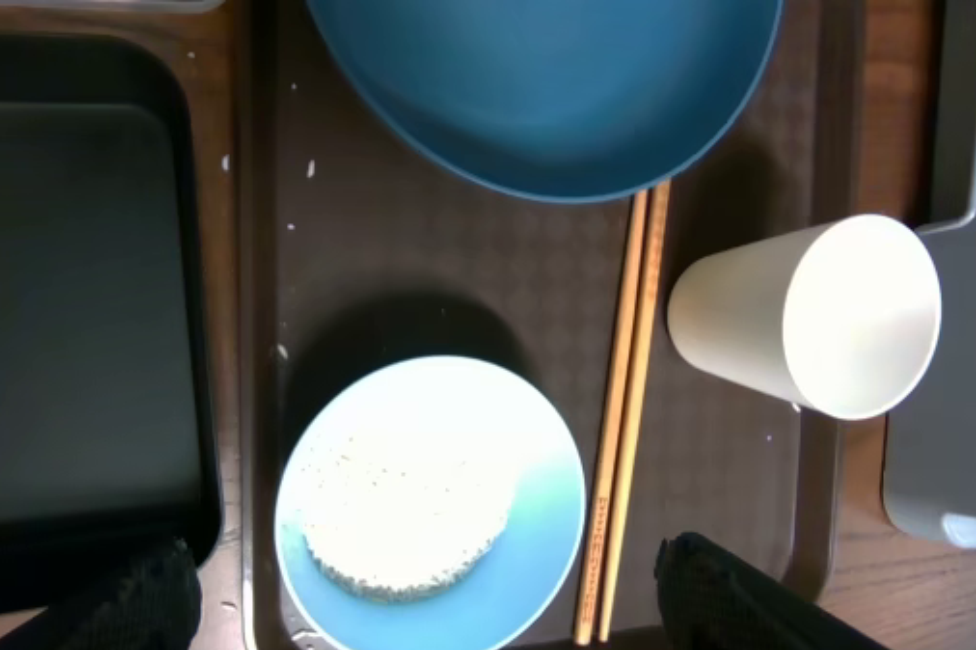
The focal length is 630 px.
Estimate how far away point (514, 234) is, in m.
0.282
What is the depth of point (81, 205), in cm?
23.4
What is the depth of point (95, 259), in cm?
23.7
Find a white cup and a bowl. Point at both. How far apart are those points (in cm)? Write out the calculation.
White cup: at (807, 309), depth ≈ 22.5 cm
Bowl: at (463, 402), depth ≈ 26.6 cm
Gap across the image ≈ 12.7 cm
Depth gap = 26.6 - 22.5 = 4.1 cm
Total distance = sqrt(gap across the image^2 + depth gap^2) = sqrt(12.7^2 + 4.1^2) = 13.3 cm
